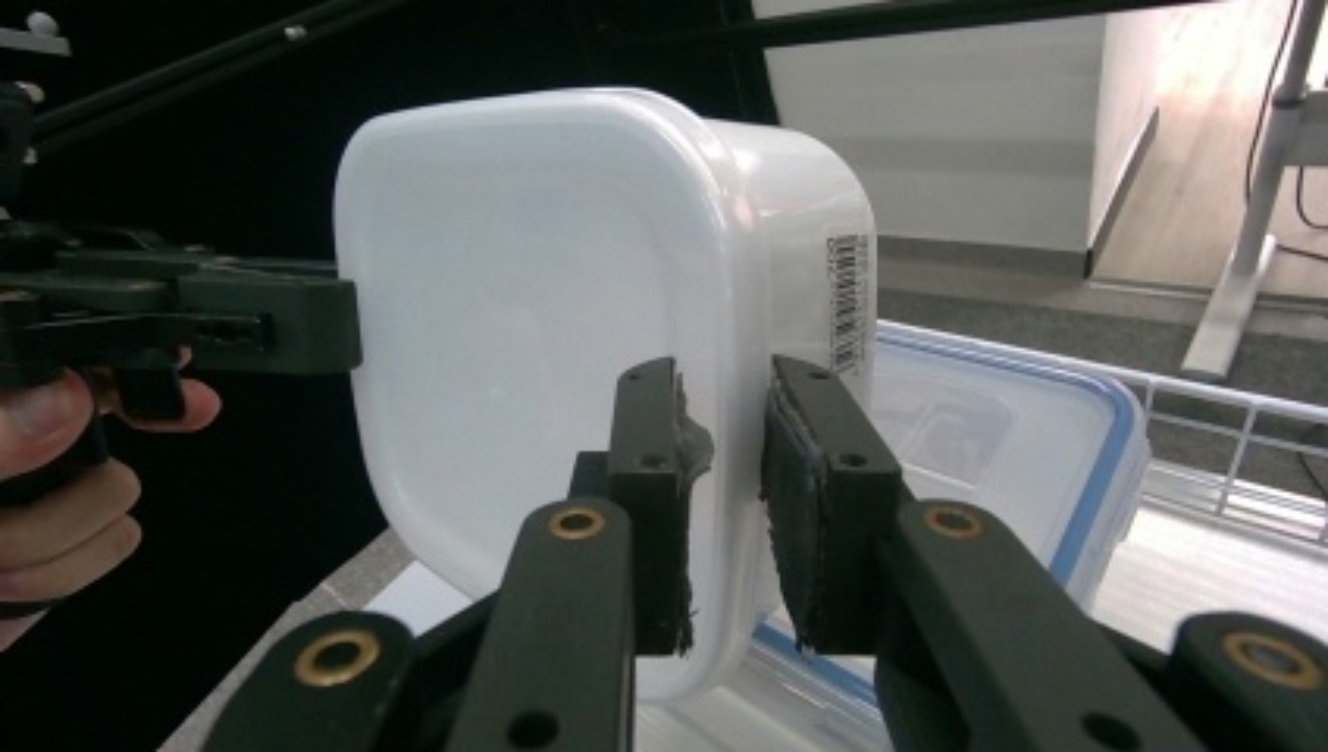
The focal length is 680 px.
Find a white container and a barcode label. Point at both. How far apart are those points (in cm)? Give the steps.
White container: at (584, 230), depth ≈ 12.6 cm
Barcode label: at (847, 249), depth ≈ 13.4 cm
Difference across the image ≈ 5.1 cm
Depth difference = 13.4 − 12.6 = 0.8 cm
Distance = √(difference across the image² + depth difference²) = √(5.1² + 0.8²) = 5.2 cm
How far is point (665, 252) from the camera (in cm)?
10.6
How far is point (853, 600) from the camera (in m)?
0.08
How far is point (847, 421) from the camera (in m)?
0.08
